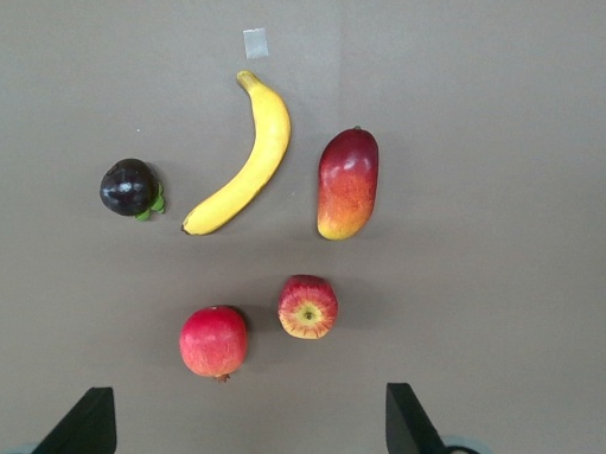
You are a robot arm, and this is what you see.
which one closer to camera, the spot at x=273, y=83 or the spot at x=27, y=445? spot at x=273, y=83
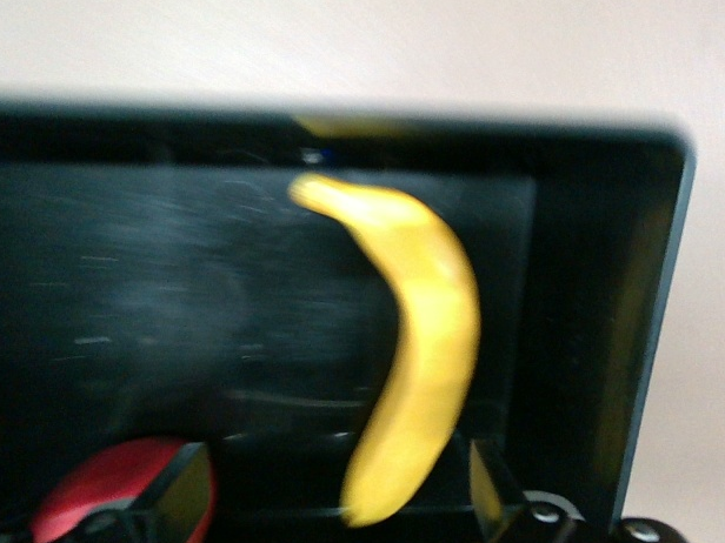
which one closer to camera, the spot at x=286, y=515 or the spot at x=261, y=46? spot at x=261, y=46
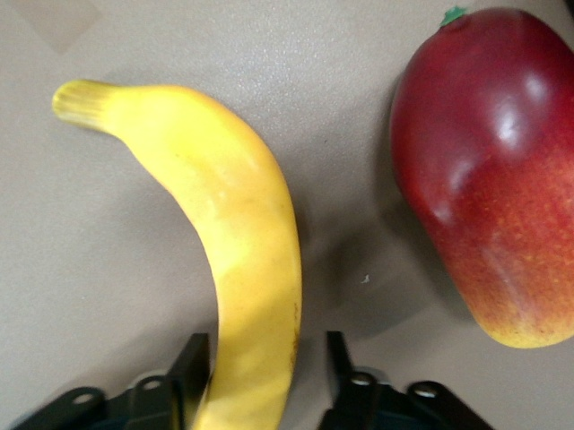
which one closer to camera, the spot at x=151, y=147 or the spot at x=189, y=331? spot at x=151, y=147
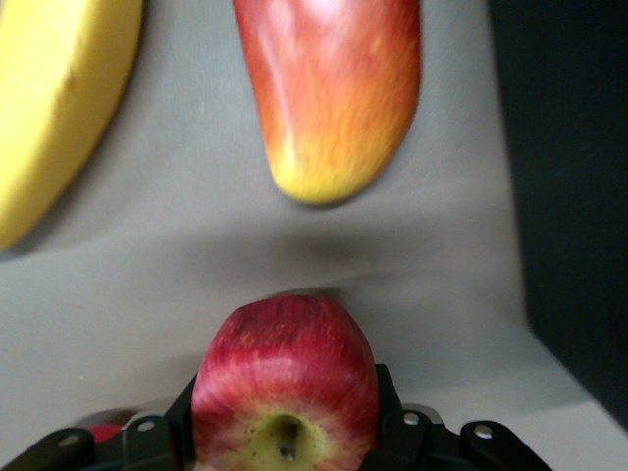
which one closer to camera, the spot at x=31, y=419 or the spot at x=570, y=184? spot at x=570, y=184
